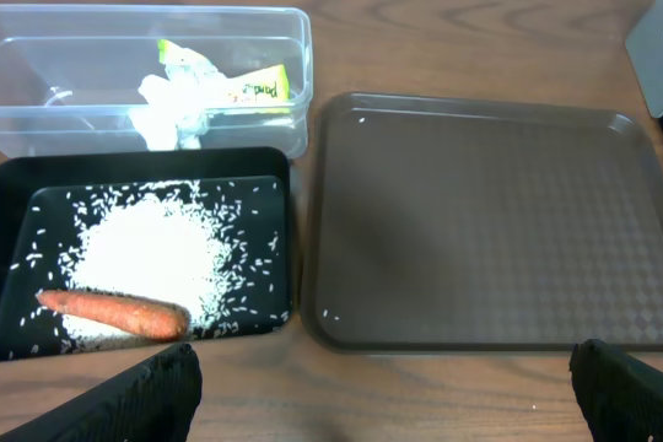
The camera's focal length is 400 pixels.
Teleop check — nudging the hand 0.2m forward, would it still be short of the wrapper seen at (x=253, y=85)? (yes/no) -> Yes.
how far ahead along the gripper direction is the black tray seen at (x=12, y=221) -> That'd be 26.4cm.
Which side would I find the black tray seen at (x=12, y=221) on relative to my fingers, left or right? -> Left, that's it.
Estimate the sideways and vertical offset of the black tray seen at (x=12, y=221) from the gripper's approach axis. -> Move 35.2cm to the left and 9.3cm down.
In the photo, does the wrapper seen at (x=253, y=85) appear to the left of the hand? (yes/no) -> Yes.
